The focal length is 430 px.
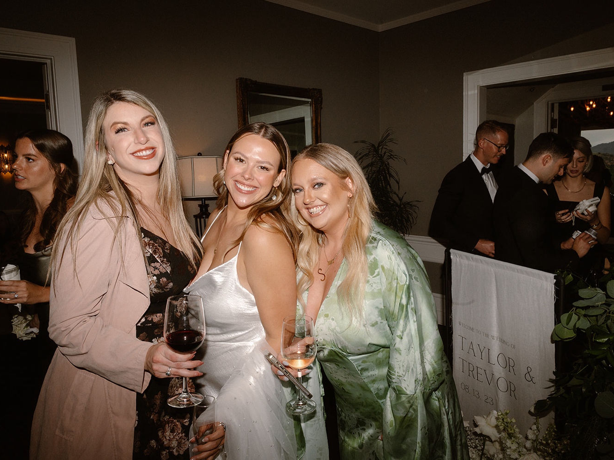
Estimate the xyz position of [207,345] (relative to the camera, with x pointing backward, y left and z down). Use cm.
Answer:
(-178, 41, 48)

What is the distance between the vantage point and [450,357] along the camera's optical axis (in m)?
2.68

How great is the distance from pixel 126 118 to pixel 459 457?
72.3 inches

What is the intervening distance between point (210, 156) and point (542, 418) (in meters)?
2.94

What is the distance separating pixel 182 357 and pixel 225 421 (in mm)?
305

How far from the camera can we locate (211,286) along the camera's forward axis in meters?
1.65

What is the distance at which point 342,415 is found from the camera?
6.21 feet

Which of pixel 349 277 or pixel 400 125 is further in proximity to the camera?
pixel 400 125

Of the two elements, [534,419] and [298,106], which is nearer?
[534,419]

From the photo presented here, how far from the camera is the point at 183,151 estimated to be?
13.1ft

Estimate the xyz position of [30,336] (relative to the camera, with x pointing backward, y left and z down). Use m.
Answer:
(-2.55, 1.62, 0.63)

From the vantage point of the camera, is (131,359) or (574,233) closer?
(131,359)

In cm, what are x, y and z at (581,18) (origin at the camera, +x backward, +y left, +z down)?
(-393, -256, -198)

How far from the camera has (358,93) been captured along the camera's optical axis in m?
5.48

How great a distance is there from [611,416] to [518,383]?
922mm

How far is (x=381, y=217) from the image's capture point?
17.5 feet

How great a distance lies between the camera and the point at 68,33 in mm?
3276

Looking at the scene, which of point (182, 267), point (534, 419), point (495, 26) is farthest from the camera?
point (495, 26)

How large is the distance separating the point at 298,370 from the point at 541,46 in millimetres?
4268

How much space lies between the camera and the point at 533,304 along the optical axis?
1.99m

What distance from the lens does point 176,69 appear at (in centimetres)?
392

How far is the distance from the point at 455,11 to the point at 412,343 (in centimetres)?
454

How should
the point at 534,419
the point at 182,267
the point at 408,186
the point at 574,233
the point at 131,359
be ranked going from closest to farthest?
1. the point at 131,359
2. the point at 182,267
3. the point at 534,419
4. the point at 574,233
5. the point at 408,186
